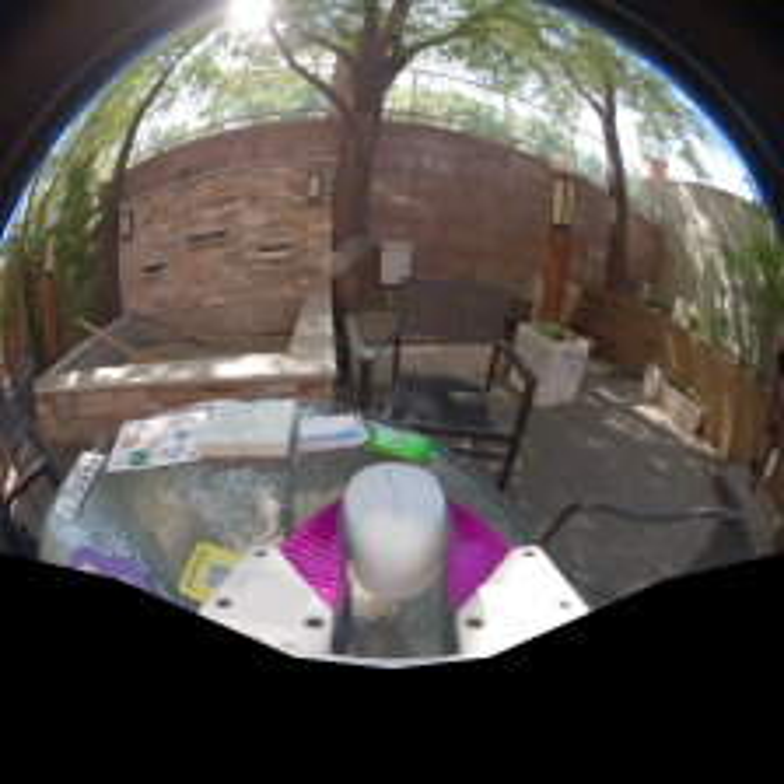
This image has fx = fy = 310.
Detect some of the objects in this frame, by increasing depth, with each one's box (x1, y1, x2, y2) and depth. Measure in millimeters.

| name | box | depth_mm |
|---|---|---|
| yellow card | [178, 542, 242, 602] | 257 |
| colorful sticker sheet | [105, 410, 206, 472] | 430 |
| green packet | [371, 430, 430, 462] | 460 |
| black metal chair | [360, 276, 539, 490] | 1190 |
| white planter box | [508, 326, 592, 406] | 1943 |
| wooden lamp post | [539, 154, 578, 326] | 1997 |
| white planter box | [343, 315, 494, 385] | 2306 |

